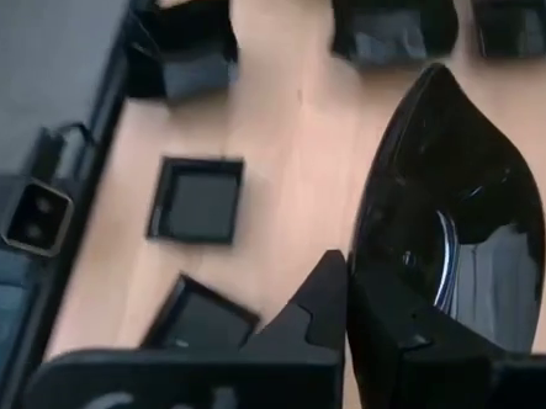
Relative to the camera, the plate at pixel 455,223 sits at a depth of 12.5 cm.
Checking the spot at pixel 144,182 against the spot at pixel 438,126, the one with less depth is the spot at pixel 438,126.
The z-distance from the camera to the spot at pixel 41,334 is 28.5 cm.
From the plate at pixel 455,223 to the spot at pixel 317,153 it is 17.1 cm.
